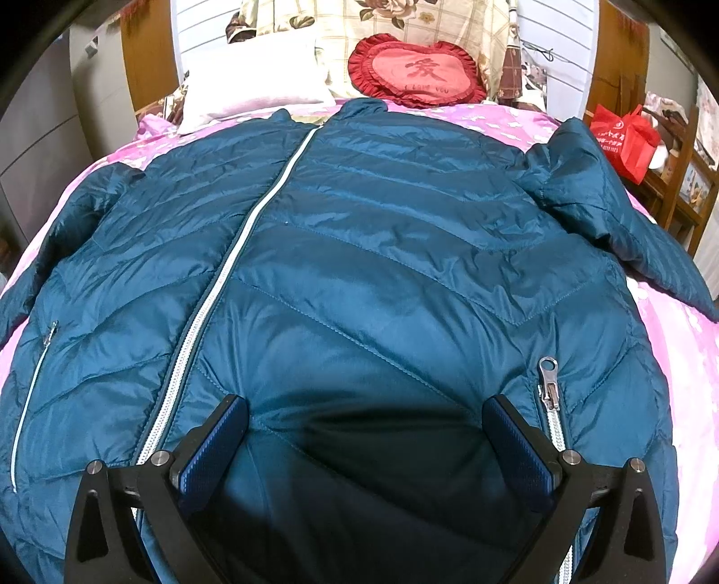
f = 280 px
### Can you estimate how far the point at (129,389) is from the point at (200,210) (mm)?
152

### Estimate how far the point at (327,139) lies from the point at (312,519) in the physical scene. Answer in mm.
335

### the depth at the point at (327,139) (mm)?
269

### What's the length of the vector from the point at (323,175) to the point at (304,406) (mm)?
189

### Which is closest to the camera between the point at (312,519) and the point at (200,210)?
point at (312,519)

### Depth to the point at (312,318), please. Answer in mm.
118

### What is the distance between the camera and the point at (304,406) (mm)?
97

